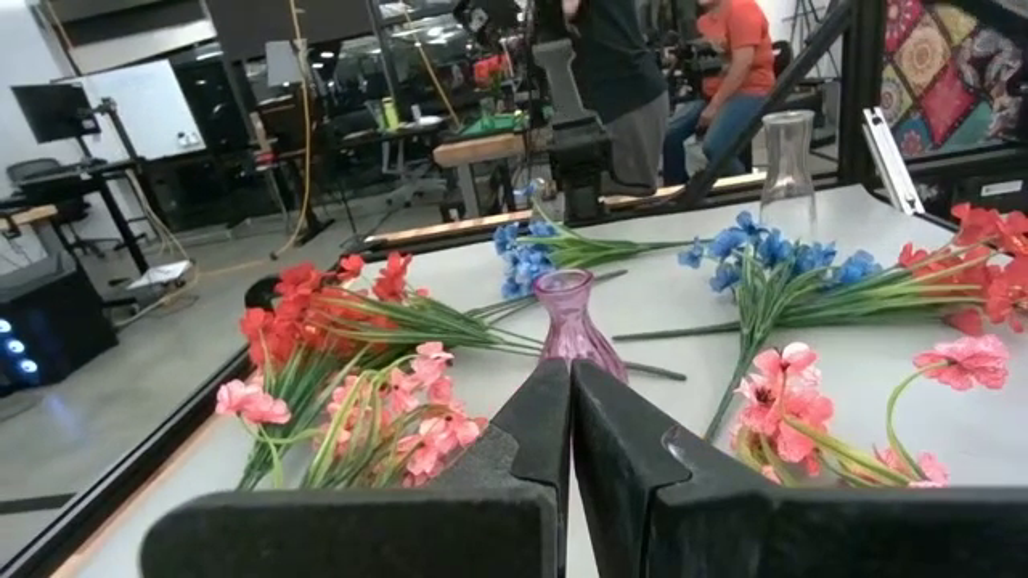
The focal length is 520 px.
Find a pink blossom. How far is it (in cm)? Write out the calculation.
Position in the image: (975, 355)
Opposite edges: (960, 339), (964, 389)
Size in the image = √((964 − 960)² + (389 − 339)²) = 50 px
Actual size ≈ 2.6 cm
Depth = focal length × actual size ÷ size in the image = 520 × 2.6 ÷ 50 = 27.0 cm
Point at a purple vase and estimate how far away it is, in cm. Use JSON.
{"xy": [575, 342], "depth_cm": 32.1}
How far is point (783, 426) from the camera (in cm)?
26.4
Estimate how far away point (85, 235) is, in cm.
414.7
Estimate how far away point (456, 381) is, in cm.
44.3
